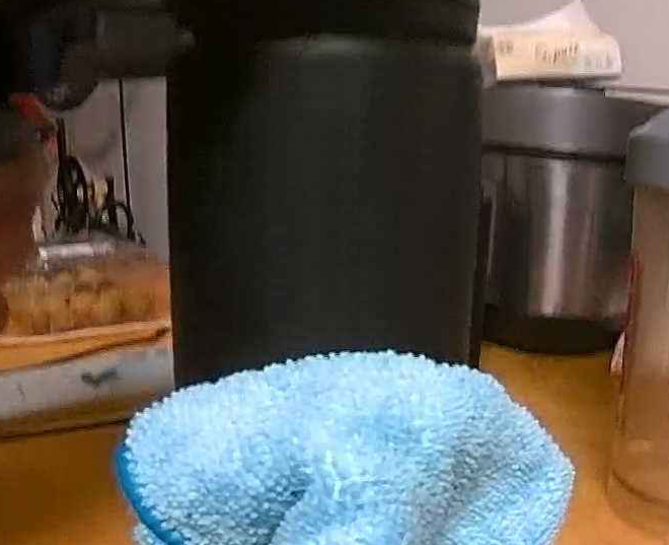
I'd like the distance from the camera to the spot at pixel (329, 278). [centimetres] 15.0 cm
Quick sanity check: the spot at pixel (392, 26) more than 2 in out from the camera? yep
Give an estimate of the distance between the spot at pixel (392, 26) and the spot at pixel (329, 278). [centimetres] 5.1 cm
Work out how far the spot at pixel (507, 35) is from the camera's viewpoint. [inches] 23.2 in
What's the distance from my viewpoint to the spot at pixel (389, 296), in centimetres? 15.2 cm
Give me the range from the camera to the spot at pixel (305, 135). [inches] 5.7 in
